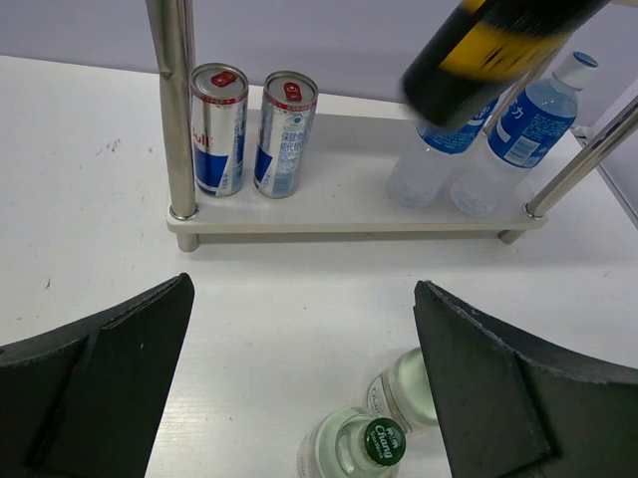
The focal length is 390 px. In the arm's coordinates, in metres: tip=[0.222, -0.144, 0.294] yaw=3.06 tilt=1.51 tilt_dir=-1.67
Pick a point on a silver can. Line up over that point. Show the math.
Silver can: pixel (289, 104)
Going straight down, the gripper lands at: (242, 426)
Gap right in the image ≈ -0.002 m
Gap up in the image ≈ 0.235 m
Image right, in the arm's axes = (cos(yaw), sin(yaw)) = (cos(3.06), sin(3.06)) = (-0.997, 0.082)
Image up, in the arm's axes = (-sin(yaw), cos(yaw)) = (-0.082, -0.997)
Move = gap right · image right + gap up · image up = -0.002 · (-0.997, 0.082) + 0.235 · (-0.082, -0.997) = (-0.017, -0.234) m
New position = tip + move = (0.222, -0.144) + (-0.017, -0.234) = (0.205, -0.378) m
Distance to move = √((-0.017)² + (-0.234)²) = 0.235 m
Lined up before the move (within 0.02 m)? 0.235 ≥ 0.02, so no
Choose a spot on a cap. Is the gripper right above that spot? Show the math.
Cap: pixel (574, 72)
Going straight down, the gripper lands at: (242, 426)
Gap right in the image ≈ 0.253 m
Gap up in the image ≈ 0.270 m
Image right, in the arm's axes = (cos(yaw), sin(yaw)) = (cos(3.06), sin(3.06)) = (-0.997, 0.082)
Image up, in the arm's axes = (-sin(yaw), cos(yaw)) = (-0.082, -0.997)
Move = gap right · image right + gap up · image up = 0.253 · (-0.997, 0.082) + 0.270 · (-0.082, -0.997) = (-0.274, -0.248) m
New position = tip + move = (0.222, -0.144) + (-0.274, -0.248) = (-0.052, -0.392) m
Distance to move = √((-0.274)² + (-0.248)²) = 0.370 m
Lined up (within 0.02 m)? 0.370 ≥ 0.02, so no
